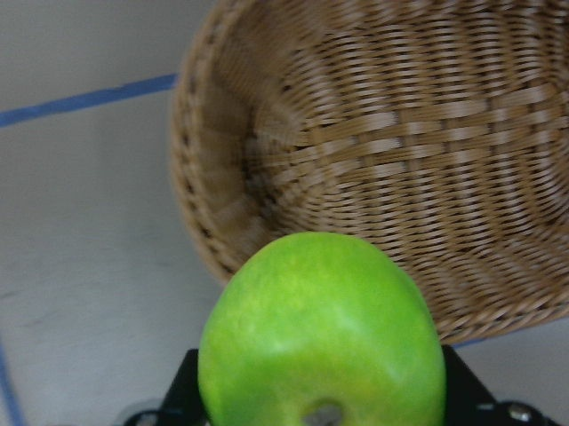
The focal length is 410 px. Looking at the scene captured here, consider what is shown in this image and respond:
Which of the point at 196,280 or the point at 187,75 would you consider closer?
the point at 187,75

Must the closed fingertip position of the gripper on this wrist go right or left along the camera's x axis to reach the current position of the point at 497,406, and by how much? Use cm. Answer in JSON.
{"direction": "right", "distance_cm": 4.4}

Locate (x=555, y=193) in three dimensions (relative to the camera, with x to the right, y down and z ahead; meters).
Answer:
(0.200, -0.015, 0.306)

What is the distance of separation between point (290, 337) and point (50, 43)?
0.277 meters

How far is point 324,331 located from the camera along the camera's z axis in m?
0.106

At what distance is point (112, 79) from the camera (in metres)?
0.282

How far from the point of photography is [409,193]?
295 mm

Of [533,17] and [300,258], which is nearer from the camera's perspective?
[300,258]

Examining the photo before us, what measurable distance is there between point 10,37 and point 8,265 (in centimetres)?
15.6

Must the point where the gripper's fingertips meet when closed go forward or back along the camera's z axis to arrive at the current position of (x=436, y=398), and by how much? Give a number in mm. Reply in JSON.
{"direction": "back", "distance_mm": 48}

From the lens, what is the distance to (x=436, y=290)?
0.886 feet

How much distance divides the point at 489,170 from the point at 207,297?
0.734ft

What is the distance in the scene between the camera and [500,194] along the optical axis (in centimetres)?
30.1

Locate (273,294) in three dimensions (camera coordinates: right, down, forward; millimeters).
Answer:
(-4, 22, 114)

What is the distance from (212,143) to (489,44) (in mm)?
210

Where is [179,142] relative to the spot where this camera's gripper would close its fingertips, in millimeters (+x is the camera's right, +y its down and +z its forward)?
(-71, -97, 68)

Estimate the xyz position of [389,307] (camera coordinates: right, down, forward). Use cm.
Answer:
(2.8, 2.5, 11.1)

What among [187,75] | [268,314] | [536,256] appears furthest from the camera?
[536,256]

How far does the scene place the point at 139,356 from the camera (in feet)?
0.984

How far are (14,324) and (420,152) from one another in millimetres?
312

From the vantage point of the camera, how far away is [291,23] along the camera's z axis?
0.262m

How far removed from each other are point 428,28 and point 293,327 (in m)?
0.263

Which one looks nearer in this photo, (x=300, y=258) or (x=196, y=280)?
(x=300, y=258)

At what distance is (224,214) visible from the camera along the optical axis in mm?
247

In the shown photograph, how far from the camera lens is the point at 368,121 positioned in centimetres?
28.9

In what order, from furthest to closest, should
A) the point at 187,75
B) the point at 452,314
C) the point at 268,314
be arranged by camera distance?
1. the point at 452,314
2. the point at 187,75
3. the point at 268,314

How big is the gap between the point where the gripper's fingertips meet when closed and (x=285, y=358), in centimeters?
5.9
